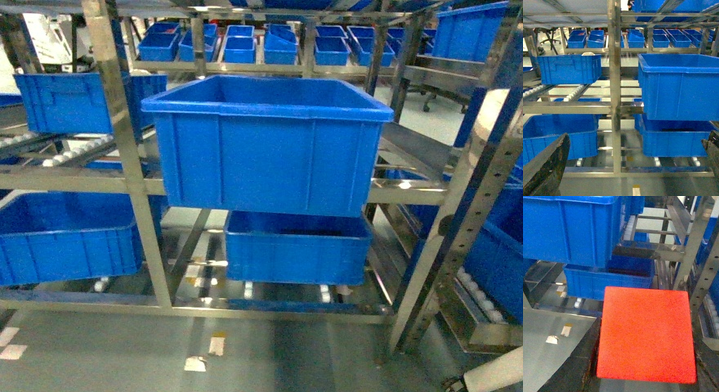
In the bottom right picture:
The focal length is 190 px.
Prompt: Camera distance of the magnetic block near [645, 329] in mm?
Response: about 75 millimeters

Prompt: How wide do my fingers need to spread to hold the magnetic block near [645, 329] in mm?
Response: about 36 millimeters

